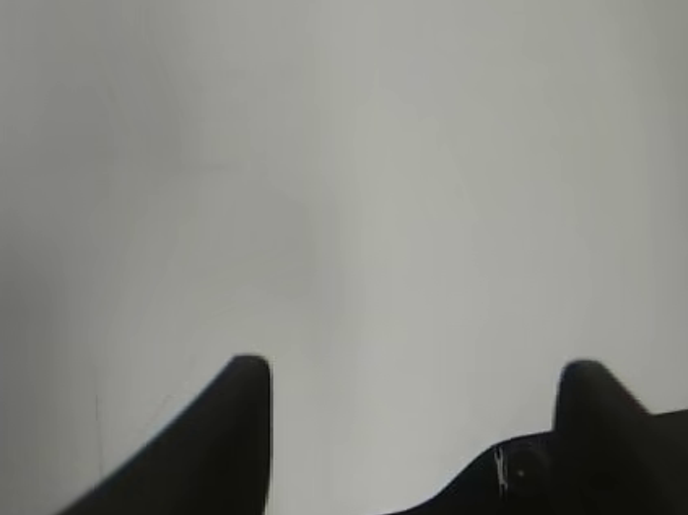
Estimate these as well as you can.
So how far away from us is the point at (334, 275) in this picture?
41.5 cm
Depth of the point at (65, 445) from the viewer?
39.8 cm
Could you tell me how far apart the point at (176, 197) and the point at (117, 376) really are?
9.1 cm
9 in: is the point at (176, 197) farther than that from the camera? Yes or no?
Yes
